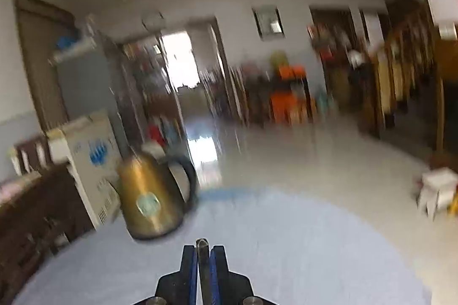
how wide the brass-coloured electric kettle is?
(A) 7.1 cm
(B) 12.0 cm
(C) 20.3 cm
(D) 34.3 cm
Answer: (C)
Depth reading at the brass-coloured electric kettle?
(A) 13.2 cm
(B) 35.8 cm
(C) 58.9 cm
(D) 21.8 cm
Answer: (C)
